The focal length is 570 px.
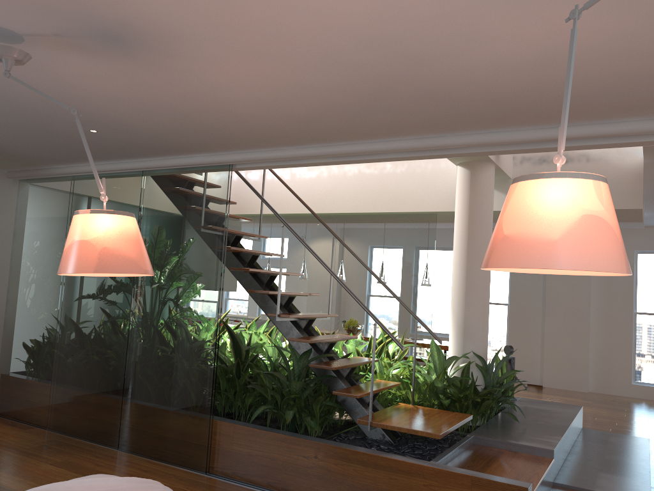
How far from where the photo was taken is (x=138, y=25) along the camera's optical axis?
2.16m

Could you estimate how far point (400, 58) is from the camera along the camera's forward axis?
7.60ft

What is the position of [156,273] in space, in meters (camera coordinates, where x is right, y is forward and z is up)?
(-1.36, 4.53, -0.23)

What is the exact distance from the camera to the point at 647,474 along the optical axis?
4294mm

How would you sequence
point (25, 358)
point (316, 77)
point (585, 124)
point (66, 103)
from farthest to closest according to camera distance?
point (25, 358)
point (66, 103)
point (585, 124)
point (316, 77)

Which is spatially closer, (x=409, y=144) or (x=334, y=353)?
(x=409, y=144)

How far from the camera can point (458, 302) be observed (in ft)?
15.9

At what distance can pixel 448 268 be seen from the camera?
10692 millimetres

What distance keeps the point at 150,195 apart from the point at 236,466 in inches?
87.7

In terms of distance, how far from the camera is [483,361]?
4744 millimetres

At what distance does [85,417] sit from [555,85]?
436cm

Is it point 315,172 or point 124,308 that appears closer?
point 124,308

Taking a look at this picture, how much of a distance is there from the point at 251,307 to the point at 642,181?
14.7ft

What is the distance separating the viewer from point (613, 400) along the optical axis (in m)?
8.54

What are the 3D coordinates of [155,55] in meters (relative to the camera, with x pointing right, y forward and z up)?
(-0.74, 2.44, 0.82)

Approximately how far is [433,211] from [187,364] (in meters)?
2.97

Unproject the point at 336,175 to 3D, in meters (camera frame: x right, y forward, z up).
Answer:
(0.11, 6.50, 0.80)

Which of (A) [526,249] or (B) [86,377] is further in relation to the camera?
(B) [86,377]

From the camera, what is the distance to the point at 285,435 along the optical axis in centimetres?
388

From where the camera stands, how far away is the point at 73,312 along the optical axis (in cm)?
498

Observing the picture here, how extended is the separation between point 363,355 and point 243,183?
286 cm

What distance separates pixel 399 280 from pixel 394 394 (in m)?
1.67

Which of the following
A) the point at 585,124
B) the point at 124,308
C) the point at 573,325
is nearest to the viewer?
the point at 585,124
